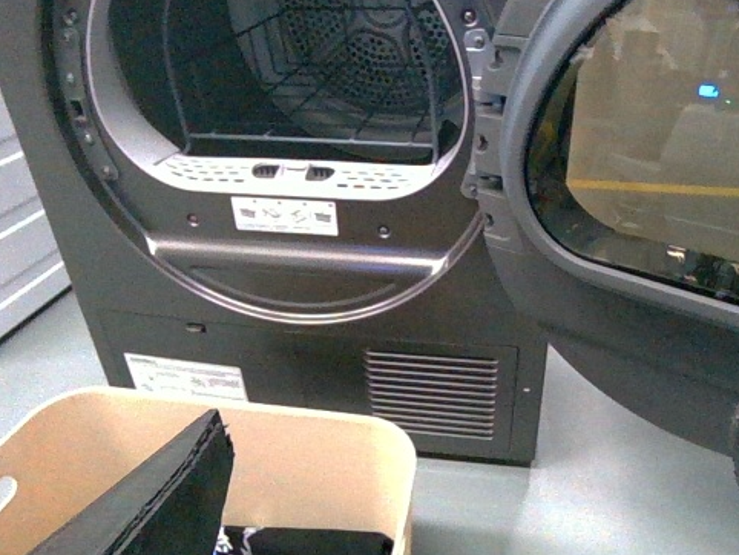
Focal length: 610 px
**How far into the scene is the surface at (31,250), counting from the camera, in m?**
1.091

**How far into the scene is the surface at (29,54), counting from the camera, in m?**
0.613

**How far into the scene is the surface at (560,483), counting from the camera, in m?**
0.735

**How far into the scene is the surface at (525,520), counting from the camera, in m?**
0.693

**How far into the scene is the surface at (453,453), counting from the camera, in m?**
0.752

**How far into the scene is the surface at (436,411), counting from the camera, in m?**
0.721

